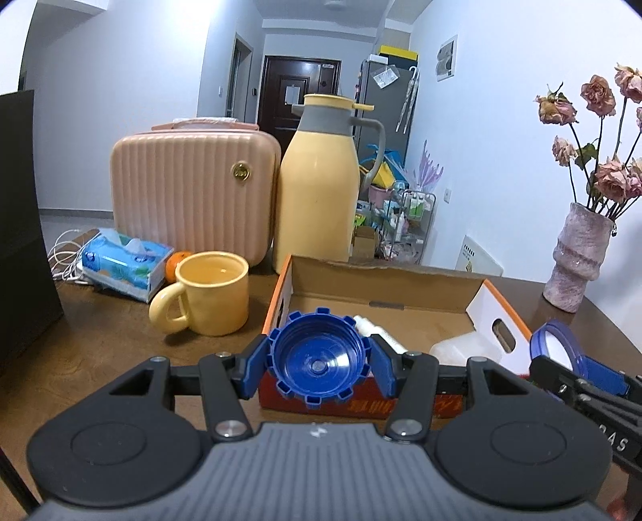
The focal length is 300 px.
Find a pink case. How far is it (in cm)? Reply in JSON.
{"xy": [197, 192], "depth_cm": 44.5}
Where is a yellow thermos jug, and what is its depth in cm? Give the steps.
Location: (319, 188)
Edge pixels: (279, 178), (358, 195)
Span in the image = √((358 - 279)² + (195 - 178)²) = 81 px
Real span ≈ 13.4 cm
Depth = focal length × real span / span in the image = 300 × 13.4 / 81 = 49.6 cm
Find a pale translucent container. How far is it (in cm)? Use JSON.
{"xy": [462, 347], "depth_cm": 32.3}
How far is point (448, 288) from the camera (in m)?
0.46
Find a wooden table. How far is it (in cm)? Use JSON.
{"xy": [100, 345], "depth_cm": 30.2}
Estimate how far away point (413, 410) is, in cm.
6.8
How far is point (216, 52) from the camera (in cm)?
224.3
